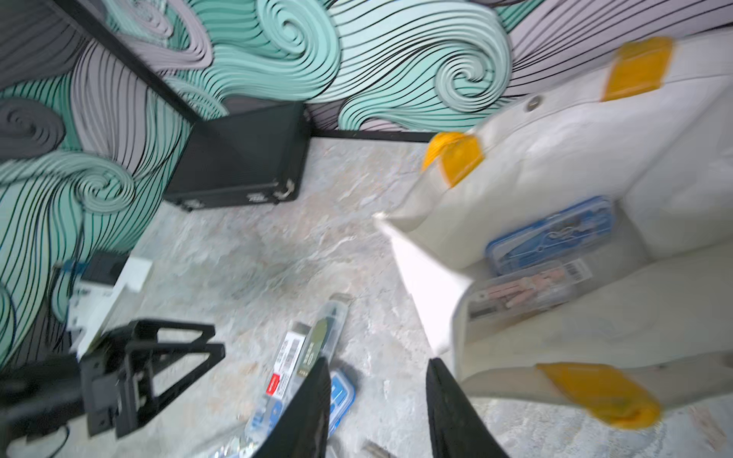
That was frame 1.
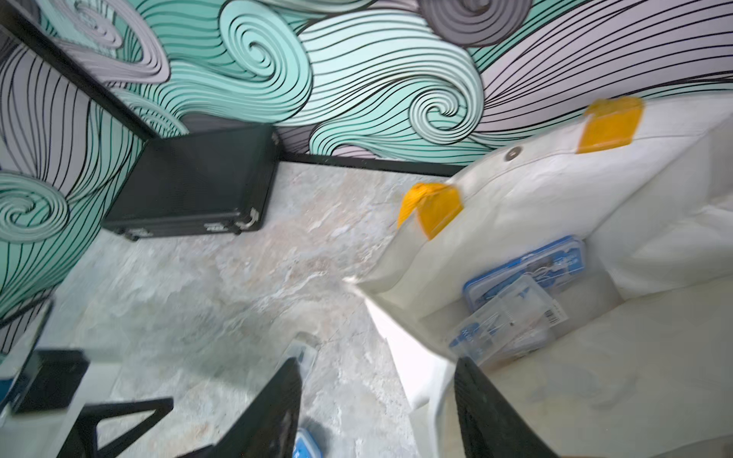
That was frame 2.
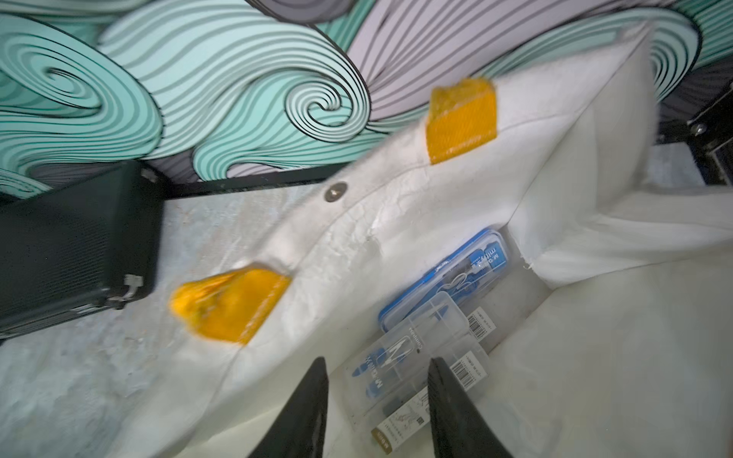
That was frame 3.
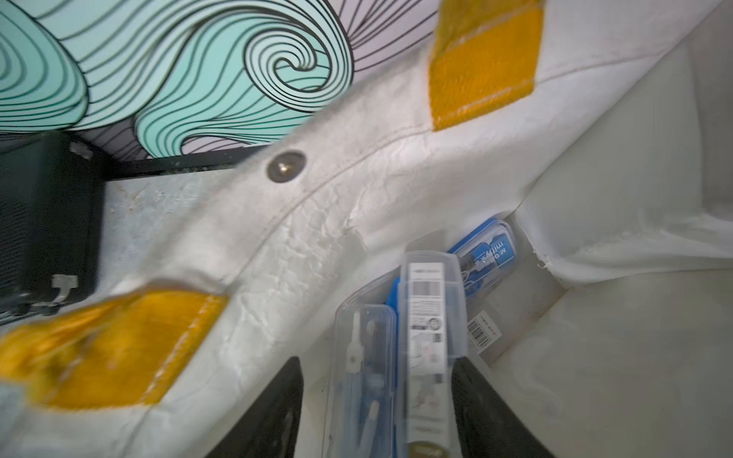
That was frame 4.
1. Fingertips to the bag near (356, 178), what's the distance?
Measured at the fingertips, my distance to the bag near (356, 178) is 0.07 m.
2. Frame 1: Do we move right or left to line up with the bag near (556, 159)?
To grasp the bag near (556, 159), the jaws have to slide right.
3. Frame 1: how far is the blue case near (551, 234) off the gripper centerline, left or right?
The side-to-side move that centers the gripper on the blue case near (551, 234) is 0.21 m to the right.
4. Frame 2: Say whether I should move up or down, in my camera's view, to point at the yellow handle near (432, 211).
Seen from the hand camera, aiming at the yellow handle near (432, 211) calls for a shift up.
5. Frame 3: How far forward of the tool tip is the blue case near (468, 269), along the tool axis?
Along where the gripper points, the separation between its tips and the blue case near (468, 269) is 0.16 m.
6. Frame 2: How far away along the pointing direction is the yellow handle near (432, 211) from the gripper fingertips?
The fingertips would draw even with the yellow handle near (432, 211) after a forward move of 0.11 m.
